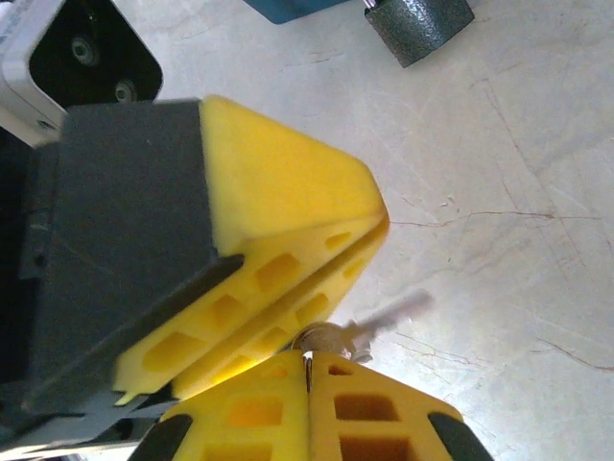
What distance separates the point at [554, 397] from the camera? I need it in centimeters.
I'd estimate 13cm.

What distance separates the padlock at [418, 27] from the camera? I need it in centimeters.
I'd estimate 14cm.

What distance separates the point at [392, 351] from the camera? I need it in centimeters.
I'd estimate 17cm.

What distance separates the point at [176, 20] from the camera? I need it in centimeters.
I'd estimate 26cm.

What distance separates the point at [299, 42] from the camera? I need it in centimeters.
I'd estimate 20cm.

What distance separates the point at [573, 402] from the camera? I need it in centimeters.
I'd estimate 13cm.

